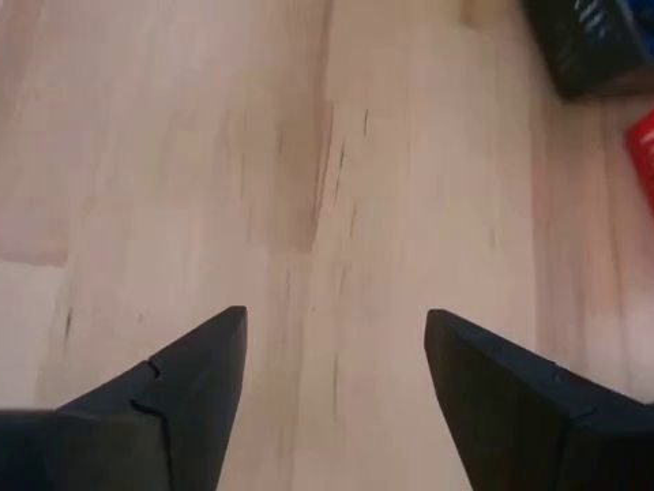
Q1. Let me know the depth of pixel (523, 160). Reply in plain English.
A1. It's 229 millimetres away.

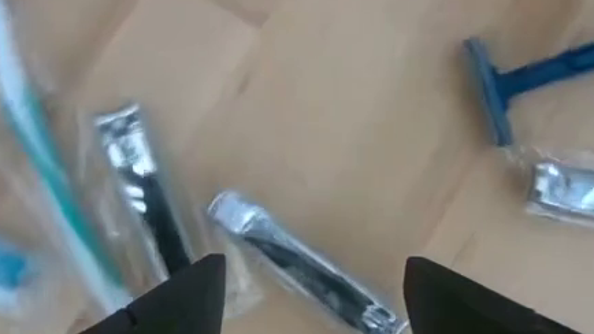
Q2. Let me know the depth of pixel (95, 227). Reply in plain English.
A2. It's 143 millimetres away.

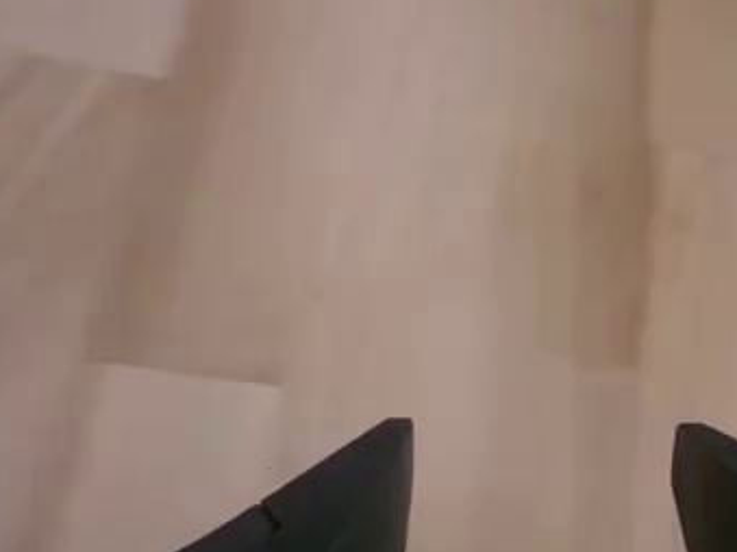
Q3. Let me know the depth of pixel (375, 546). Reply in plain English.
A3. It's 82 millimetres away.

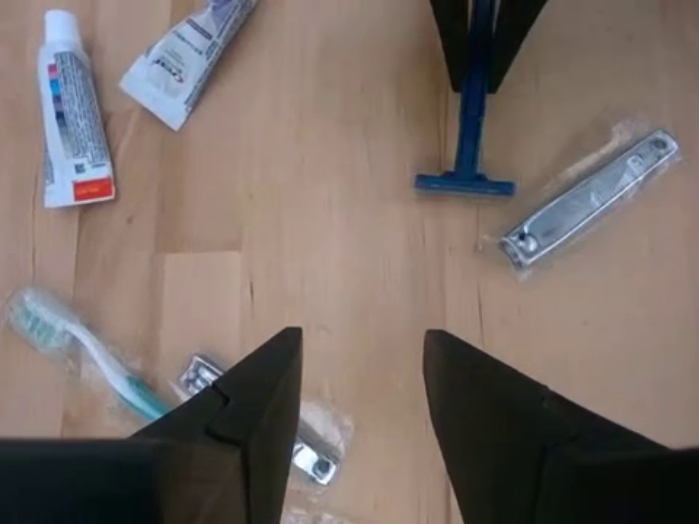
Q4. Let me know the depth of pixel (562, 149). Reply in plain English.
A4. It's 200 millimetres away.

